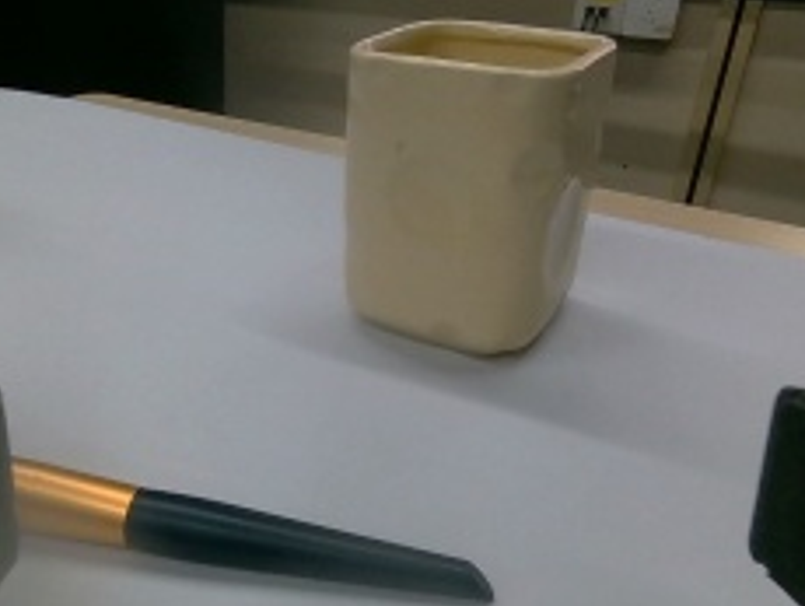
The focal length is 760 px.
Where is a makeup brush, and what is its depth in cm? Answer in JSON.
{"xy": [75, 506], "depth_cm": 20.8}
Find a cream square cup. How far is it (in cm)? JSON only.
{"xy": [477, 99], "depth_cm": 24.1}
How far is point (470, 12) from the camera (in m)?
1.44
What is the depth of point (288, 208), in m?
0.43
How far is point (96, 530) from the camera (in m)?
0.21
